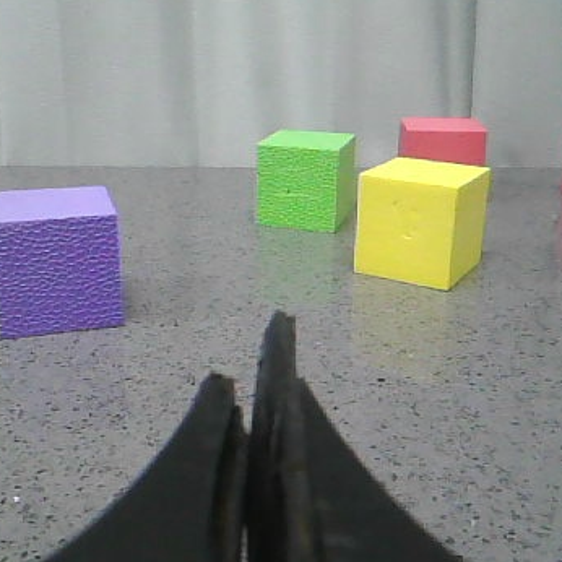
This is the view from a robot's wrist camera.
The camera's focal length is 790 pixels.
**What's the actual width across the block located at (421, 207)? Measure in centimetres.**
Approximately 7.7 centimetres.

